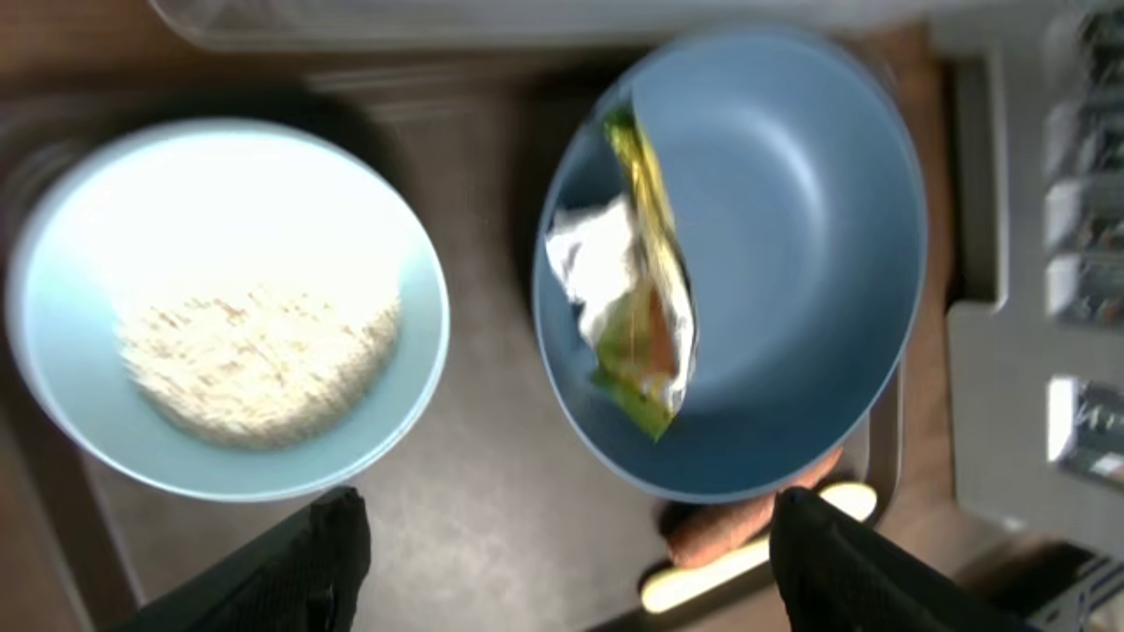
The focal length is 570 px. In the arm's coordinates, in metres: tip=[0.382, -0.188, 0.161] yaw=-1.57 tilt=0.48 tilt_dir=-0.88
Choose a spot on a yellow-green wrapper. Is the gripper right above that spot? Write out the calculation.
Yellow-green wrapper: pixel (636, 301)
Spot straight below the gripper: (439, 363)
Gap right in the picture ≈ 0.085 m
Gap up in the picture ≈ 0.017 m
Picture right, in the arm's axes = (cos(yaw), sin(yaw)) = (cos(-1.57), sin(-1.57)) = (0.001, -1.000)
Picture up, in the arm's axes = (-sin(yaw), cos(yaw)) = (1.000, 0.001)
Move = gap right · picture right + gap up · picture up = 0.085 · (0.001, -1.000) + 0.017 · (1.000, 0.001) = (0.017, -0.085) m
New position = tip + move = (0.382, -0.188) + (0.017, -0.085) = (0.399, -0.273) m
Distance to move = √(0.017² + (-0.085)²) = 0.087 m
Lined up (within 0.02 m)? 0.087 ≥ 0.02, so no
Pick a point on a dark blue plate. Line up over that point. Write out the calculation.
Dark blue plate: pixel (756, 264)
Spot straight below the gripper: (439, 363)
Gap right in the picture ≈ 0.171 m
Gap up in the picture ≈ 0.030 m
Picture right, in the arm's axes = (cos(yaw), sin(yaw)) = (cos(-1.57), sin(-1.57)) = (0.001, -1.000)
Picture up, in the arm's axes = (-sin(yaw), cos(yaw)) = (1.000, 0.001)
Move = gap right · picture right + gap up · picture up = 0.171 · (0.001, -1.000) + 0.030 · (1.000, 0.001) = (0.030, -0.171) m
New position = tip + move = (0.382, -0.188) + (0.030, -0.171) = (0.412, -0.359) m
Distance to move = √(0.030² + (-0.171)²) = 0.174 m
Already lined up (within 0.02 m)? 0.174 ≥ 0.02, so no
